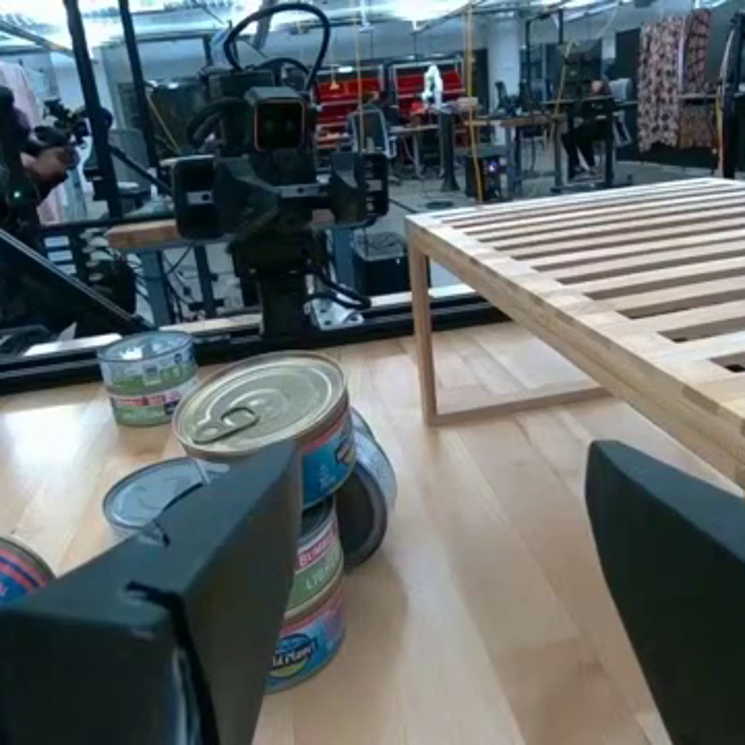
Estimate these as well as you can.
Q1. How big is the gap between the gripper tips and the lid @ (276,394)? Round it.
A1. 23 cm

